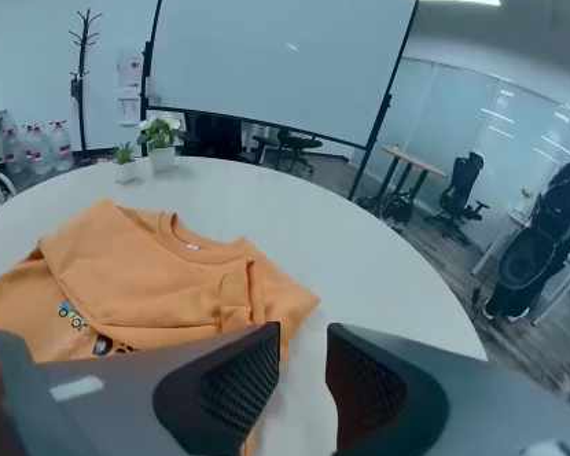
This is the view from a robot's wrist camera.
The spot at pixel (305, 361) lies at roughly 207 millimeters from the camera.
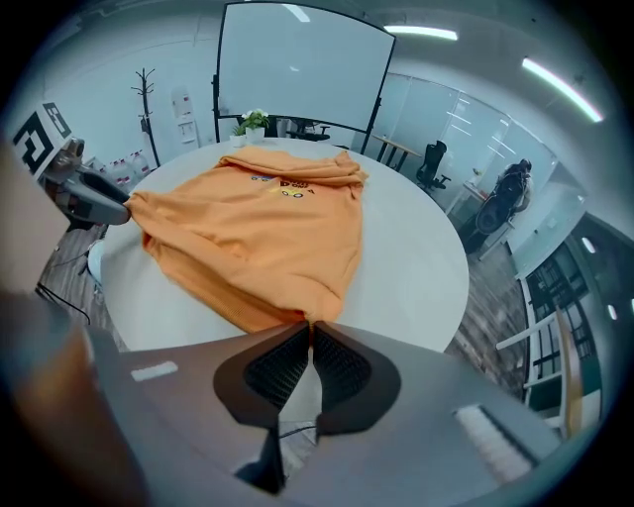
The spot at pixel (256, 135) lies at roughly 531 millimeters from the camera.
